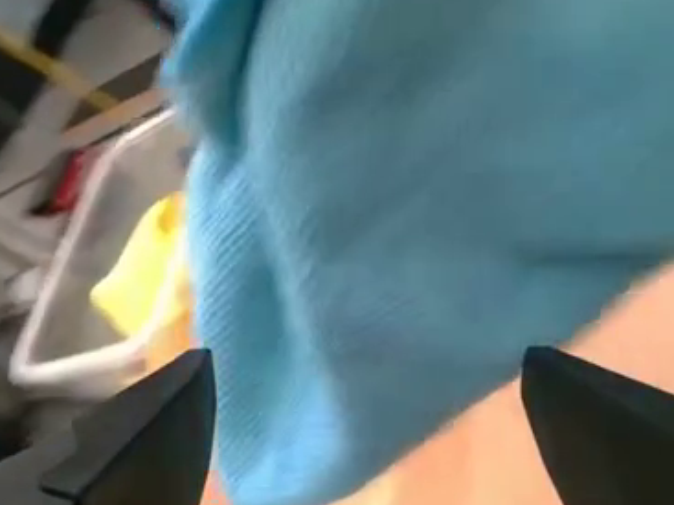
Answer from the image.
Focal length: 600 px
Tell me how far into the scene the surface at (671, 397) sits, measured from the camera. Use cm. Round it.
about 8 centimetres

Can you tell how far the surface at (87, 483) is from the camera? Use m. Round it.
about 0.06 metres

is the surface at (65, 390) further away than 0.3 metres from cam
yes

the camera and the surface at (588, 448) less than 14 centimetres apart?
yes

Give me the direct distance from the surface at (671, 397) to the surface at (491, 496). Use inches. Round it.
about 11 inches

